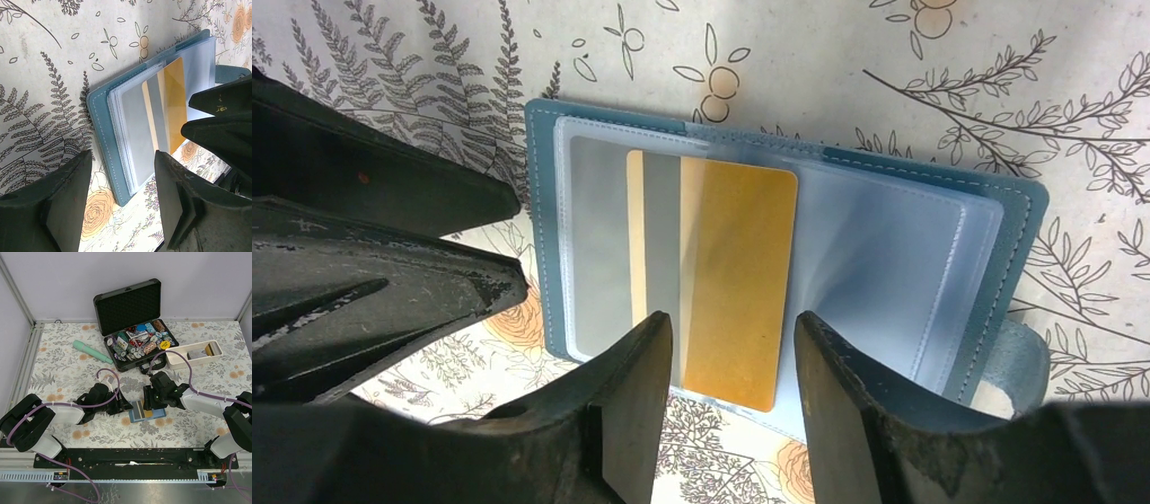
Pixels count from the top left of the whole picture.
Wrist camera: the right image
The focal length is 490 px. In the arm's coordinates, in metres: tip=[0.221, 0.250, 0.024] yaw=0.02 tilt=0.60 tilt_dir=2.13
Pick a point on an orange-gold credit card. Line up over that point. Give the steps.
Orange-gold credit card: pixel (738, 279)
Spot straight below the gripper: (740, 311)
Error right in the picture: about -0.001 m
Error up in the picture: about 0.011 m
Picture right, in the arm's axes = (cos(yaw), sin(yaw)) = (cos(0.02), sin(0.02)) = (1.000, 0.020)
Picture up, in the arm's axes = (-sin(yaw), cos(yaw)) = (-0.020, 1.000)
Move = error right * picture right + error up * picture up = -0.001 * (1.000, 0.020) + 0.011 * (-0.020, 1.000) = (-0.001, 0.011) m
New position = tip + move = (0.221, 0.250) + (-0.001, 0.011) = (0.220, 0.261) m
Distance to move = sqrt((-0.001)^2 + 0.011^2) = 0.011 m
Lined up before the move (within 0.02 m)? 0.011 < 0.02, so yes
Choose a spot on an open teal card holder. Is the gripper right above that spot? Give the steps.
Open teal card holder: pixel (542, 190)
Spot straight below the gripper: (740, 311)
Error right in the picture: about -0.074 m
Error up in the picture: about 0.033 m
Picture right, in the arm's axes = (cos(yaw), sin(yaw)) = (cos(0.02), sin(0.02)) = (1.000, 0.020)
Picture up, in the arm's axes = (-sin(yaw), cos(yaw)) = (-0.020, 1.000)
Move = error right * picture right + error up * picture up = -0.074 * (1.000, 0.020) + 0.033 * (-0.020, 1.000) = (-0.075, 0.032) m
New position = tip + move = (0.221, 0.250) + (-0.075, 0.032) = (0.146, 0.282) m
Distance to move = sqrt((-0.075)^2 + 0.032^2) = 0.082 m
Lined up (within 0.02 m)? 0.082 >= 0.02, so no
